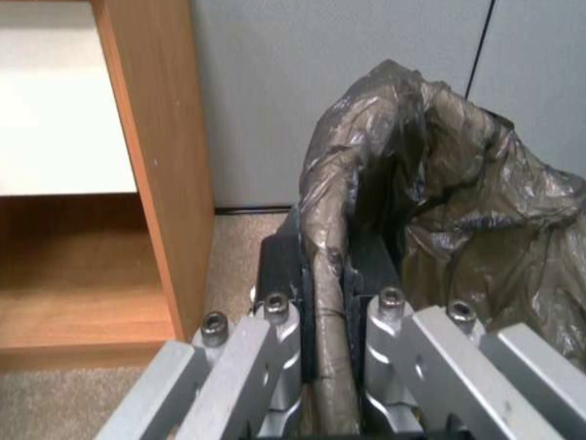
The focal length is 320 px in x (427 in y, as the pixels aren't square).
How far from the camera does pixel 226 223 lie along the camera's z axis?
75.0 centimetres

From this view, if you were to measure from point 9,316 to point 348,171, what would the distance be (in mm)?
607

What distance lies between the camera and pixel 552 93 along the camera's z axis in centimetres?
65.3

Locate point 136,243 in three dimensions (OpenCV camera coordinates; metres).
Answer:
(-0.300, 0.033, 0.612)

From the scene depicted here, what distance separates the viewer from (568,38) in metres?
0.593

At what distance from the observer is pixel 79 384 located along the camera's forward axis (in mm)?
498

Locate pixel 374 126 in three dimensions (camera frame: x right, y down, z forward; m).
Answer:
(0.039, -0.034, 0.156)

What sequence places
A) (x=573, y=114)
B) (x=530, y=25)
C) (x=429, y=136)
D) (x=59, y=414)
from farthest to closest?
(x=573, y=114) → (x=530, y=25) → (x=59, y=414) → (x=429, y=136)

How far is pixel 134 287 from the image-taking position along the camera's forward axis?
1.796 ft

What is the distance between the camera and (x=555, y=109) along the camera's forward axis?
67.2 centimetres

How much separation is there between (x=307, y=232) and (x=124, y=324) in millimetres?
478

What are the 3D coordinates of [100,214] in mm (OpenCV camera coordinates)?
(-396, -8, 655)

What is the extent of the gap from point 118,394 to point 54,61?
406mm

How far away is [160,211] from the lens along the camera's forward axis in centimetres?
37.7

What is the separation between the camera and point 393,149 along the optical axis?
166mm

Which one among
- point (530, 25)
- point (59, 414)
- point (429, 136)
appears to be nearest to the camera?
point (429, 136)

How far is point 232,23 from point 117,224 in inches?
14.64

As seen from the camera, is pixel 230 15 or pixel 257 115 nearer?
pixel 230 15

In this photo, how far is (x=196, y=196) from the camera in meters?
0.560

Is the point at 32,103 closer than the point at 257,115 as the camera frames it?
Yes

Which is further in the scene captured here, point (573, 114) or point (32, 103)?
point (573, 114)

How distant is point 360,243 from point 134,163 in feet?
0.857

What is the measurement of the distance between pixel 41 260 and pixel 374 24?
2.215ft
